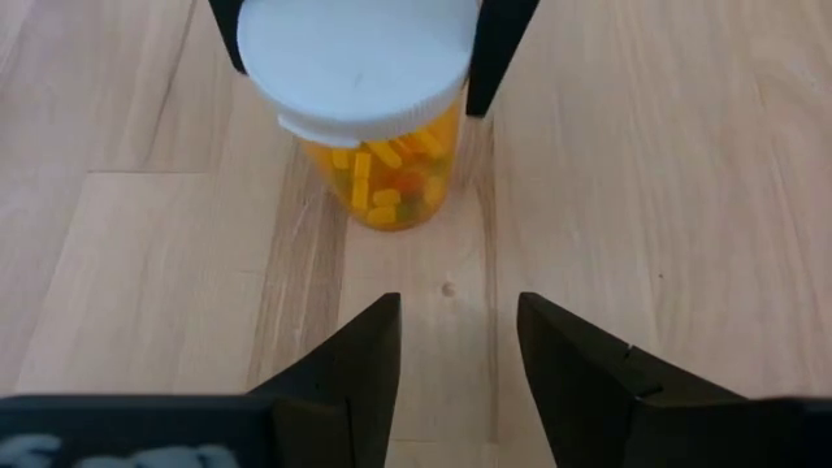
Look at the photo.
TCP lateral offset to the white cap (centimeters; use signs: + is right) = -2.2
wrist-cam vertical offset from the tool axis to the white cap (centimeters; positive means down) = -5.8
